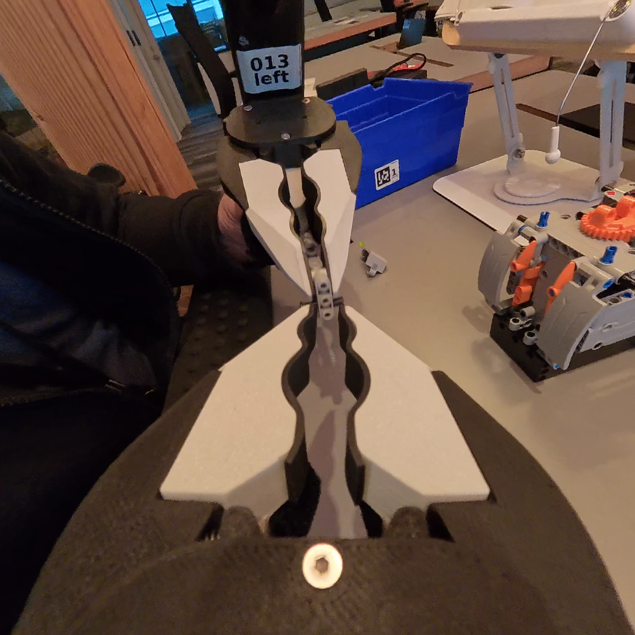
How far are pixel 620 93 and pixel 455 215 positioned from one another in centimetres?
17.3

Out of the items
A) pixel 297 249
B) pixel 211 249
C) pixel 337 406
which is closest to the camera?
pixel 297 249

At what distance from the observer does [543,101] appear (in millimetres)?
637

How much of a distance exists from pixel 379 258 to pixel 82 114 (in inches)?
25.76

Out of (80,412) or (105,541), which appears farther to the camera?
(80,412)

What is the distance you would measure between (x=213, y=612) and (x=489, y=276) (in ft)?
0.843

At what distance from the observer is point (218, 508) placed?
60mm

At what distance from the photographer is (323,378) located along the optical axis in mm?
287

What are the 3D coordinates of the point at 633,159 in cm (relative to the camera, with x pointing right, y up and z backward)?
(40.0, 19.7, -41.9)

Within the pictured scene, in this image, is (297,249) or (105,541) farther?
(297,249)

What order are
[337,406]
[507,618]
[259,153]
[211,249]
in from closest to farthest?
[507,618], [259,153], [337,406], [211,249]

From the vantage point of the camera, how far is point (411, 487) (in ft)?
0.203

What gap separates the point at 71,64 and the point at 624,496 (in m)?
0.905

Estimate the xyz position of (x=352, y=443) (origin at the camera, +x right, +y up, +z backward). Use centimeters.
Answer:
(0.8, -2.9, -7.2)

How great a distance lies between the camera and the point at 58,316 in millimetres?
278

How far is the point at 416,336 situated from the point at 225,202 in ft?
0.686

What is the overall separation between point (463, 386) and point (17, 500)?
0.294m

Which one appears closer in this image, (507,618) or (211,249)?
(507,618)

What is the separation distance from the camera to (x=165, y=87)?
5099 millimetres

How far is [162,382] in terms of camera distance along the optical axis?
33.5 cm

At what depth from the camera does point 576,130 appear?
0.517 metres

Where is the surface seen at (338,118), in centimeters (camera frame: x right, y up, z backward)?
(3.9, 35.0, -61.2)

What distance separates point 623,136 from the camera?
0.469 metres
